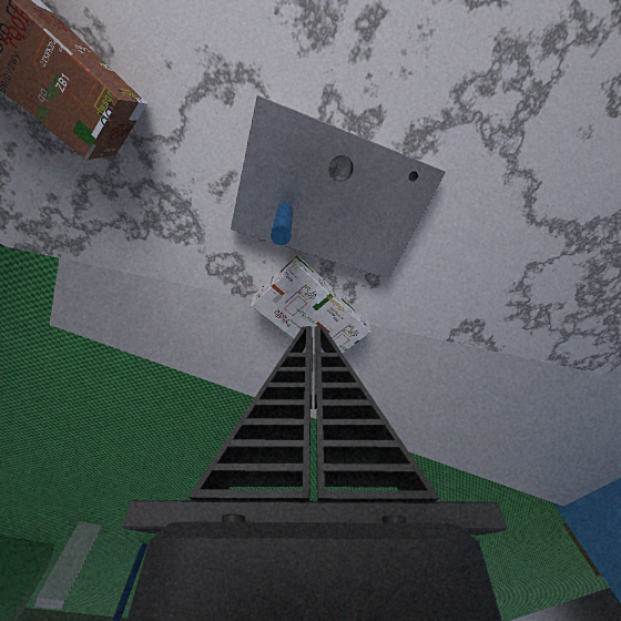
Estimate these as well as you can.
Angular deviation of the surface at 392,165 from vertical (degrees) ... 90 degrees
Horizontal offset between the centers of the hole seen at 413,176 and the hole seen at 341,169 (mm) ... 50 millimeters
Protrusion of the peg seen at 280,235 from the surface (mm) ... 55 millimeters
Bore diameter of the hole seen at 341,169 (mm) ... 17 millimeters
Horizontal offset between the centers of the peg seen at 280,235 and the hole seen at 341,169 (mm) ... 48 millimeters
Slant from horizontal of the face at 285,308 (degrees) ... 0 degrees
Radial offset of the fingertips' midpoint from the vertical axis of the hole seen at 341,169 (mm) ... 53 millimeters
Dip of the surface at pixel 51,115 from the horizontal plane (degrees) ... 0 degrees
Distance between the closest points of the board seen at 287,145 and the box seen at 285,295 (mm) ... 6 millimeters
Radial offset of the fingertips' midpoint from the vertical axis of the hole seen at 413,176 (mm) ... 85 millimeters
